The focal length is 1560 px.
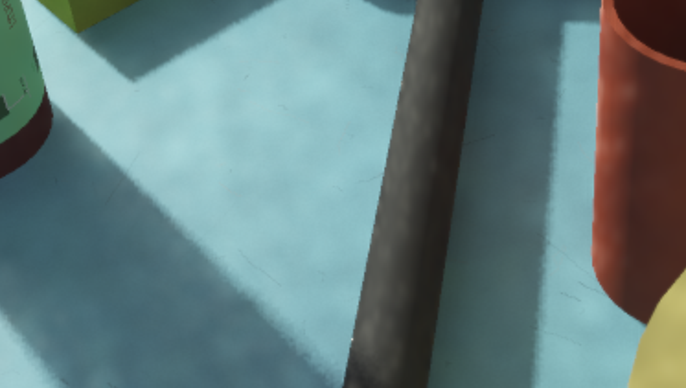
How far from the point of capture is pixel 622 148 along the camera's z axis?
1.456 ft

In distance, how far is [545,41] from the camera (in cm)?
58.4

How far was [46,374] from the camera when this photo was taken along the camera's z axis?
0.494 metres

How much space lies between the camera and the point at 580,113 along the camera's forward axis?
0.555 m

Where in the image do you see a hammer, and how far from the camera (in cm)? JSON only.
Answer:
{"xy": [420, 181], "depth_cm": 50.2}
